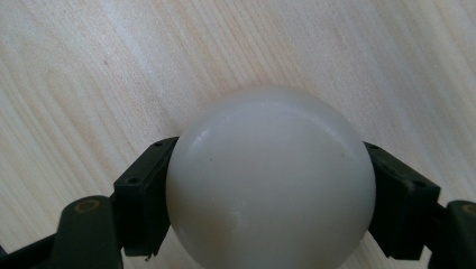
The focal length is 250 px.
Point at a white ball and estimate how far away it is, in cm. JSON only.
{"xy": [272, 181], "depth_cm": 6.9}
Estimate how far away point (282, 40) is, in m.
0.098
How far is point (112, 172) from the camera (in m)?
0.109
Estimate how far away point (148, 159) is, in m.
0.077
